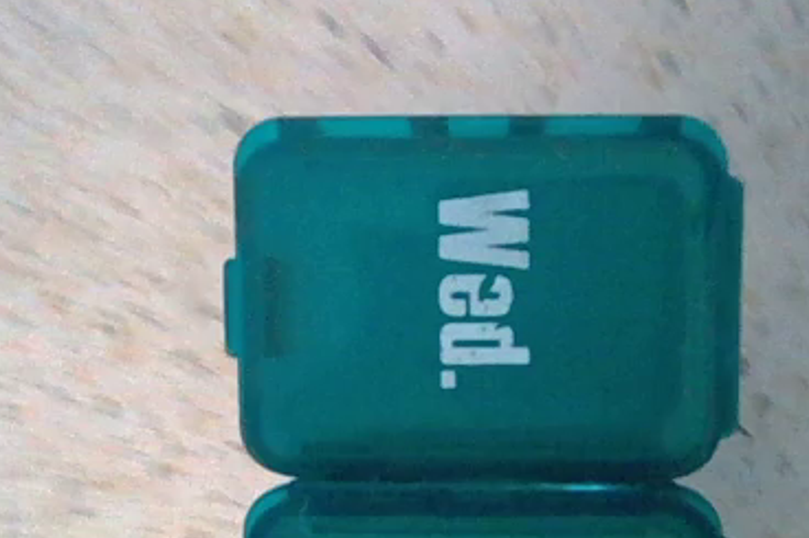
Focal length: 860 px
### Check whether the width of the translucent teal rectangular pill box located at (471, 297) is under 1cm. Return JSON.
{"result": false}

### How long is the translucent teal rectangular pill box located at (471, 297), as best you can tell, in cm? Return JSON.
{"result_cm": 4.1}

